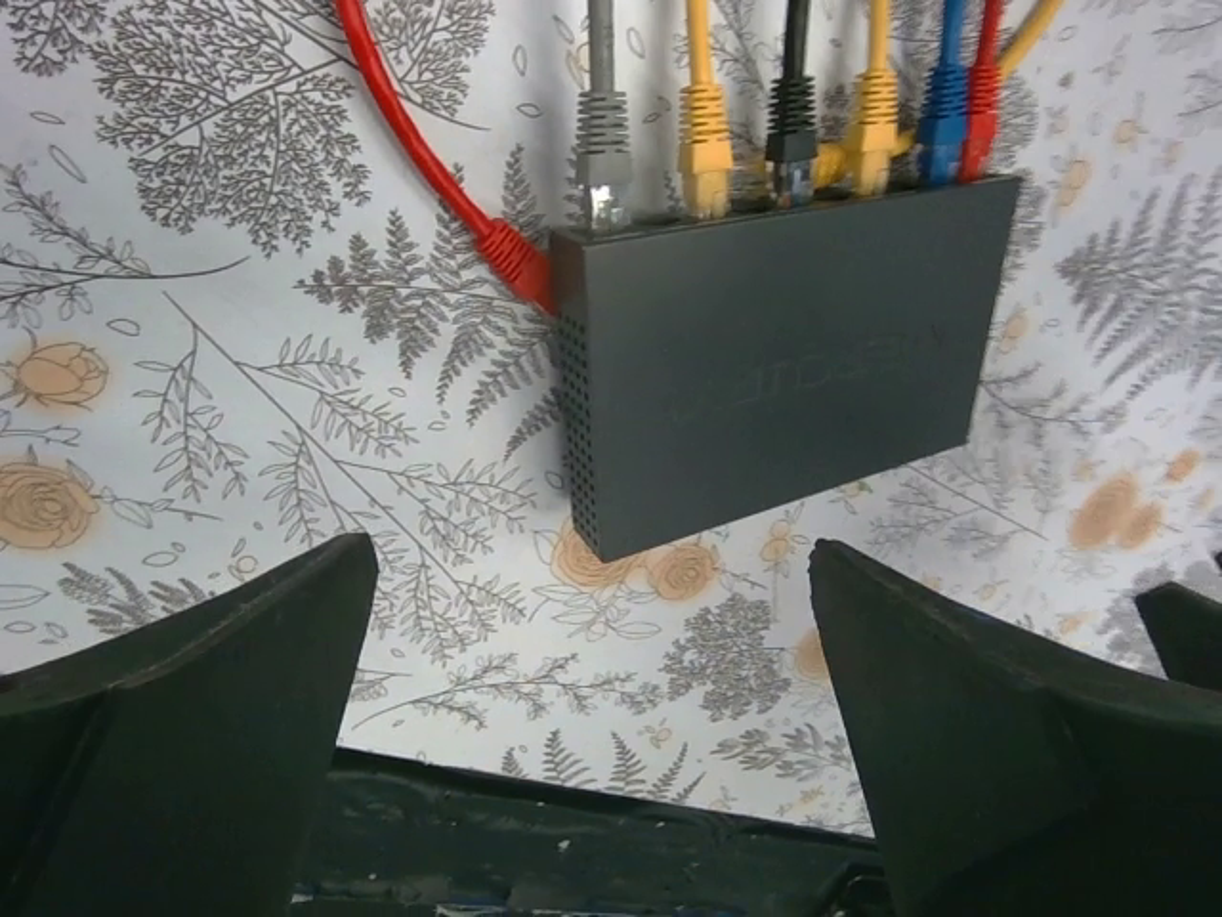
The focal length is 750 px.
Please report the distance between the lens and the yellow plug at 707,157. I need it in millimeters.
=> Roughly 201 millimeters.
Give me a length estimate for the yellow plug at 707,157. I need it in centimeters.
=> Roughly 3.4 centimeters.
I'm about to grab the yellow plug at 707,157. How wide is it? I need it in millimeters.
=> Roughly 14 millimeters.
